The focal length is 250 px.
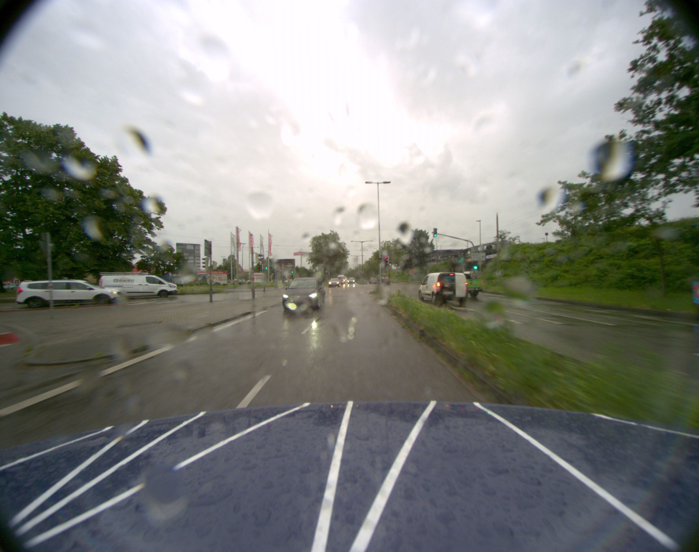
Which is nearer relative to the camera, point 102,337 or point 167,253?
point 102,337

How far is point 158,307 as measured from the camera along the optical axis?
15.4 metres

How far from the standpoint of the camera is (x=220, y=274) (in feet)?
156

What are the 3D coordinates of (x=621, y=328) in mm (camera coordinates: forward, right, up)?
(7987, 8810, -1617)

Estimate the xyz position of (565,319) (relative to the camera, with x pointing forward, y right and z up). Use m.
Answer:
(9.57, 8.38, -1.60)

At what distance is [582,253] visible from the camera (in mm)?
27482

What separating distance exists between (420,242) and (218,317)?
7355 centimetres

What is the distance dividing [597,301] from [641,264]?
34.0ft

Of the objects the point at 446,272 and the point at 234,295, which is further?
the point at 446,272

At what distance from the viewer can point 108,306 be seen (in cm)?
1595

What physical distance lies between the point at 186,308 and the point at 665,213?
25.1 metres

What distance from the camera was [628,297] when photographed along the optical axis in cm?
1515

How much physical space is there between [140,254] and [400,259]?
62.5 m

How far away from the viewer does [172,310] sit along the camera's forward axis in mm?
13827

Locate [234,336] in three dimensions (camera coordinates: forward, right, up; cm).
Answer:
(737, -350, -174)

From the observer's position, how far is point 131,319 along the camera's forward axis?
10830mm

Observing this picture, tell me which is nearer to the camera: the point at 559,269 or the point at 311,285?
the point at 311,285

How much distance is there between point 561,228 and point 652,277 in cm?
1356

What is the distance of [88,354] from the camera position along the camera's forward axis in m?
5.72

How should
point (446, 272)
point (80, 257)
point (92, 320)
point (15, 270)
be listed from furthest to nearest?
point (446, 272)
point (80, 257)
point (15, 270)
point (92, 320)

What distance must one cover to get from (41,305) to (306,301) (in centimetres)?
1679

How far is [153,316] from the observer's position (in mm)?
11584

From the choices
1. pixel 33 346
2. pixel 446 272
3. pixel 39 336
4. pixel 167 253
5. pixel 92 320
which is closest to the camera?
pixel 33 346
